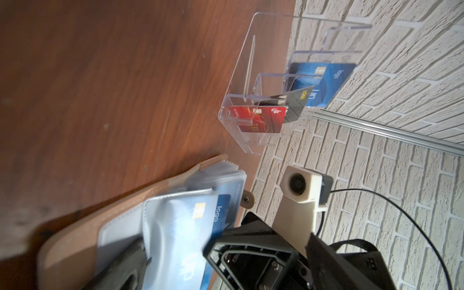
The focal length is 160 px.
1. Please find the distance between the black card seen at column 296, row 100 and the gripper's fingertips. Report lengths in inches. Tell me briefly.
That's about 5.5 inches.
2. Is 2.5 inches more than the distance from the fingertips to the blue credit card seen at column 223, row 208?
yes
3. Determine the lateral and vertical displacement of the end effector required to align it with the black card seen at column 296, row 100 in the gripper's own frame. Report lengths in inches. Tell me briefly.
Move 2.8 inches right and 2.1 inches up.
